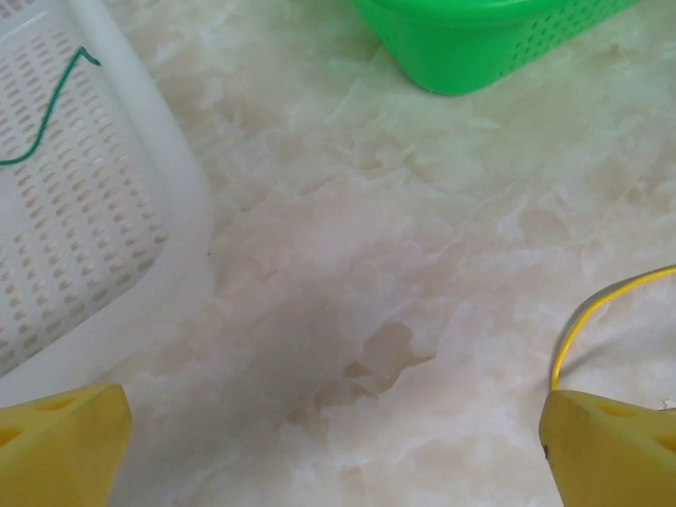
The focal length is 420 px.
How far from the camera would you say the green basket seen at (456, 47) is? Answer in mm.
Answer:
190 mm
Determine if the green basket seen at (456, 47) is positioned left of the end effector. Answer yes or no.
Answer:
no
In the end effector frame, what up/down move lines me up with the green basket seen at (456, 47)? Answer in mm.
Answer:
up: 76 mm
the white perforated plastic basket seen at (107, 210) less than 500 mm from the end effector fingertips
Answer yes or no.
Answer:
yes
